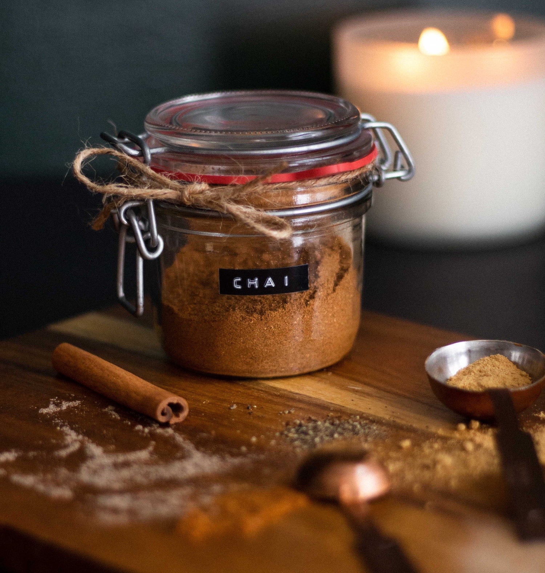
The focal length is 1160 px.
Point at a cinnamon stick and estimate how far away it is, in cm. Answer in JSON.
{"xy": [118, 384], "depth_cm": 39.4}
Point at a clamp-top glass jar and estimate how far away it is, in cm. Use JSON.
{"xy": [245, 264], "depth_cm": 39.2}
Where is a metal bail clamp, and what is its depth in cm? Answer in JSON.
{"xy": [134, 226], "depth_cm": 38.2}
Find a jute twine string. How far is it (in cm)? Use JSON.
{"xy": [191, 191], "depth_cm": 37.6}
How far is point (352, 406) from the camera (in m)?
0.395
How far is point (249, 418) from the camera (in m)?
0.387
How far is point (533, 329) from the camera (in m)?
0.468
